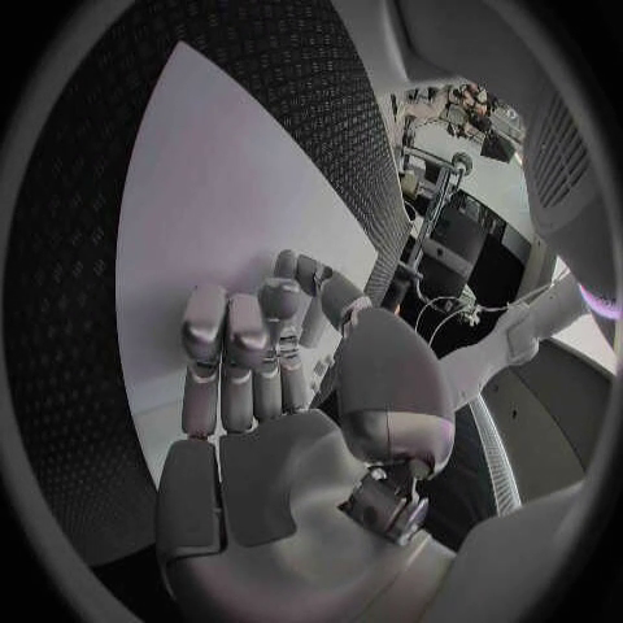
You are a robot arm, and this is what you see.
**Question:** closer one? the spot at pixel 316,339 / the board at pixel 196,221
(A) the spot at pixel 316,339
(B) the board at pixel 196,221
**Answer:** B

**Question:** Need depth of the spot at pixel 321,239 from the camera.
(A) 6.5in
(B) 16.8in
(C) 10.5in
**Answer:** A

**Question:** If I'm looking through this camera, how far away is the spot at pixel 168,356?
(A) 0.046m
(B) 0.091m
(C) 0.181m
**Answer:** B

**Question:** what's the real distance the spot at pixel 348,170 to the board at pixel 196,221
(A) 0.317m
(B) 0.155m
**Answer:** B

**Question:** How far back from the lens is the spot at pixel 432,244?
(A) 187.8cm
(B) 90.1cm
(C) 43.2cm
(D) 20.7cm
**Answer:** B

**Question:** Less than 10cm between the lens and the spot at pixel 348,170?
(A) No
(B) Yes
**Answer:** A

